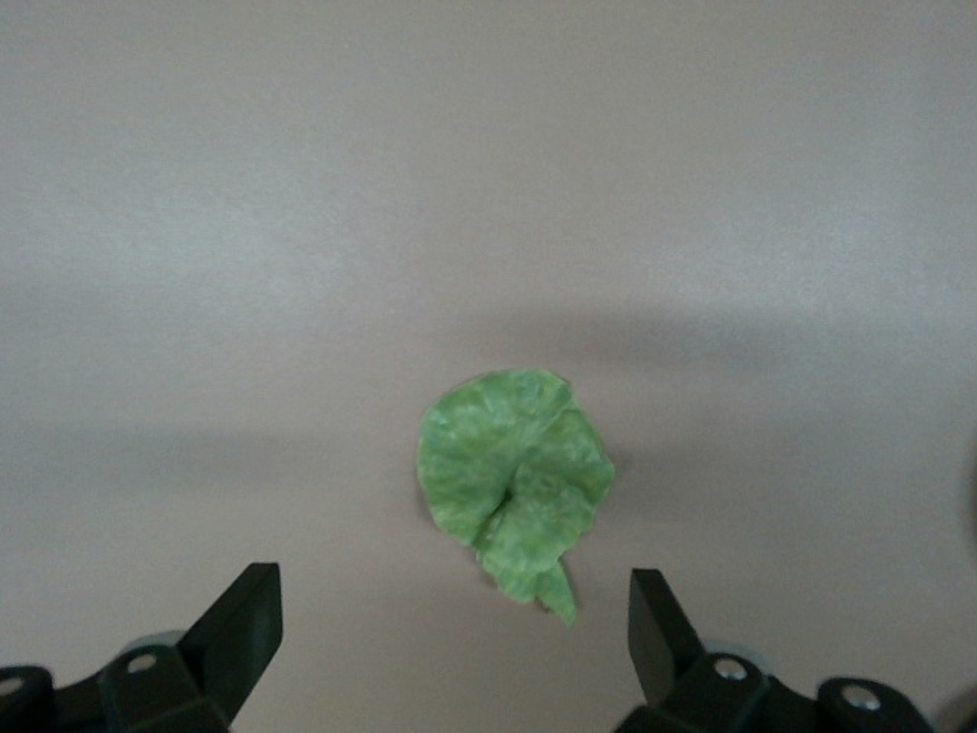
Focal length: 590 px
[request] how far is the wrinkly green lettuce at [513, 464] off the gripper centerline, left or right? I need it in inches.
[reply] 0.8 in right
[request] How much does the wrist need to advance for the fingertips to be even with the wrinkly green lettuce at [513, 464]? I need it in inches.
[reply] 6.8 in
